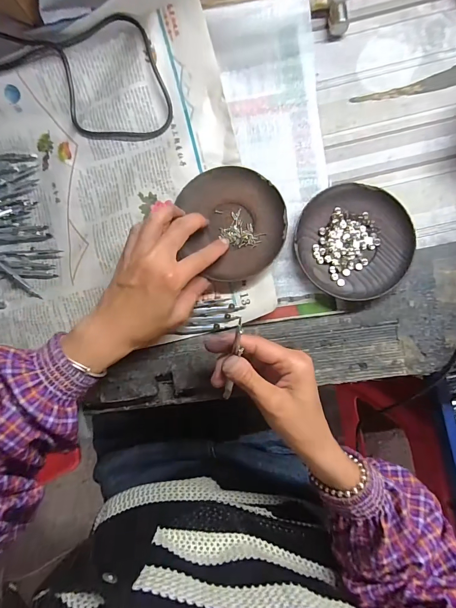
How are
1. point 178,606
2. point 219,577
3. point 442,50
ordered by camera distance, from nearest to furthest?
1. point 178,606
2. point 219,577
3. point 442,50

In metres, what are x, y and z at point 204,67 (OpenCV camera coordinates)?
(-0.024, -0.246, 0.352)

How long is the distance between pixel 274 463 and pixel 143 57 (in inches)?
19.28

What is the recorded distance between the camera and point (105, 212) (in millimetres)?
367

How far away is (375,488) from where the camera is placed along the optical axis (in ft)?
0.96

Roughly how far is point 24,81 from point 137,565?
0.50m

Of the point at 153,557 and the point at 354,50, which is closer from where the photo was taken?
the point at 153,557

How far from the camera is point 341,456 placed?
0.29 metres

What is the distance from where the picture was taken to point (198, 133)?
36.1 centimetres

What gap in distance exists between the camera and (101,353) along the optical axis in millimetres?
294

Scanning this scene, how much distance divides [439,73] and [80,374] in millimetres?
467

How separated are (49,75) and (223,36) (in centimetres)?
19.1

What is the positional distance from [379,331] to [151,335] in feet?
0.77

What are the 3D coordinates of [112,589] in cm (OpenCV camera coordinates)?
(-9.0, 22.4, 26.5)

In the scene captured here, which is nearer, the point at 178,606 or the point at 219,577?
the point at 178,606

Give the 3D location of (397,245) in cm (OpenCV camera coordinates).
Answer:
(17.2, -5.9, 34.2)

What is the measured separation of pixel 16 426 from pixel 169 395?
0.14 meters

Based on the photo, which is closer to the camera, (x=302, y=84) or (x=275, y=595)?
(x=275, y=595)

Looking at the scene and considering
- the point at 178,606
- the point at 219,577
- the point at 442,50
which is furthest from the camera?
the point at 442,50

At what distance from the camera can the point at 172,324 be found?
12.46 inches

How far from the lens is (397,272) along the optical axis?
33.9 cm

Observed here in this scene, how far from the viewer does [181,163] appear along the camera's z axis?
36.1 centimetres

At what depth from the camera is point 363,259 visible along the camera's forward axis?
1.140 ft
